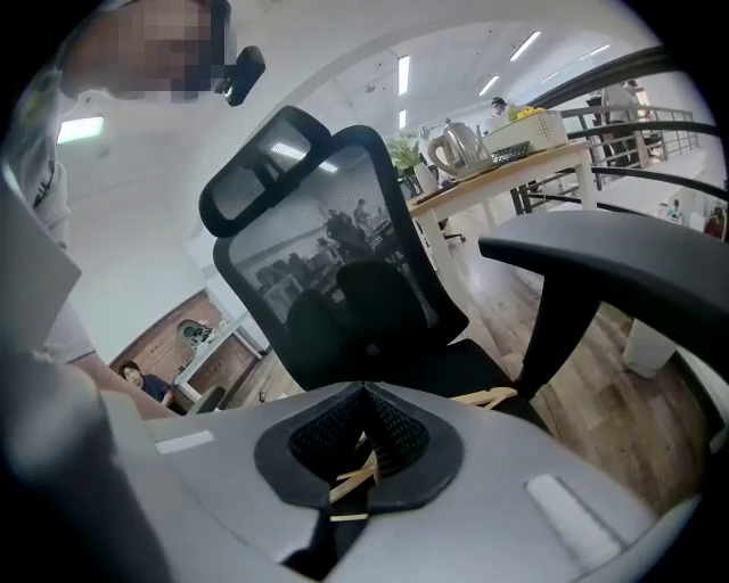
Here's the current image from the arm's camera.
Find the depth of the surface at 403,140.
50.3 cm or so.

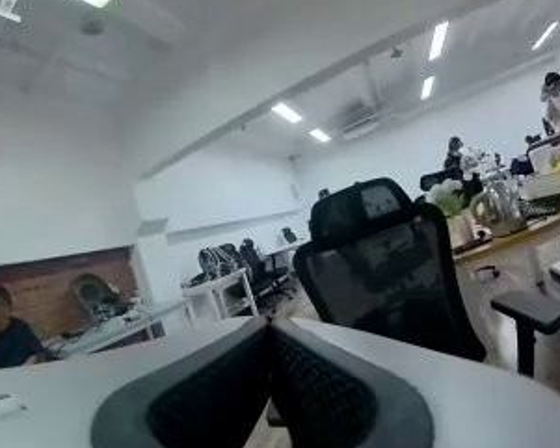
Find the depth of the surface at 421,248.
87.1 cm or so.

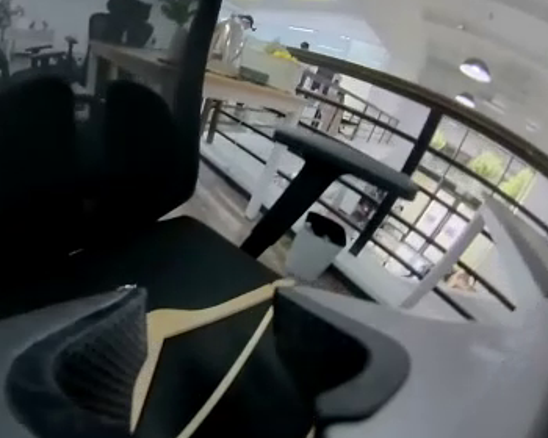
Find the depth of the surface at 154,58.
29.4 cm or so.

